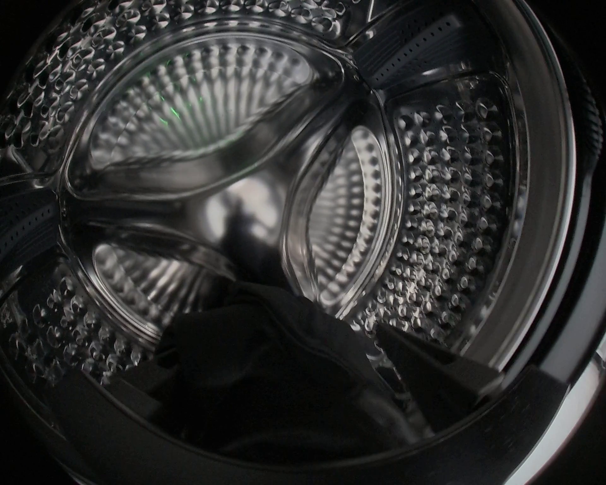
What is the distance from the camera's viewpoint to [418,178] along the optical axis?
22.0 cm

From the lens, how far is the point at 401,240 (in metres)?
0.26

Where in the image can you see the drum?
(442, 189)

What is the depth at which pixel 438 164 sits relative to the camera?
0.18 meters

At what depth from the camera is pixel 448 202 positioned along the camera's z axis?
18.3cm

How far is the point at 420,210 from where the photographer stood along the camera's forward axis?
23.2cm

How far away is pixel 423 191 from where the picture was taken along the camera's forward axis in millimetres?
219

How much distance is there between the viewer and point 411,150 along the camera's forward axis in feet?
0.68

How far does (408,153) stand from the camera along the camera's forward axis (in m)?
0.21
